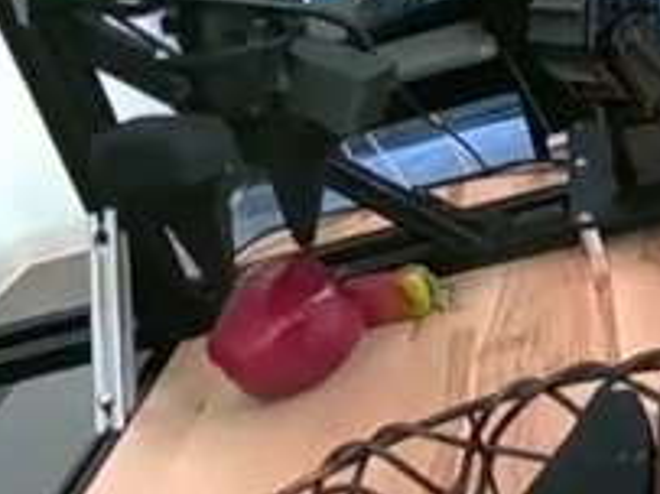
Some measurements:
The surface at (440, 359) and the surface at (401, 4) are 0.676 meters apart.
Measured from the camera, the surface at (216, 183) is 0.544 meters away.
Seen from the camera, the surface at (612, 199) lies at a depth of 0.678 meters.
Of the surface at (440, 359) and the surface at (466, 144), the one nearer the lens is the surface at (440, 359).
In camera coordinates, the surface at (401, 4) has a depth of 1.196 meters.
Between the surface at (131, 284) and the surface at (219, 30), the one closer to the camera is the surface at (219, 30).
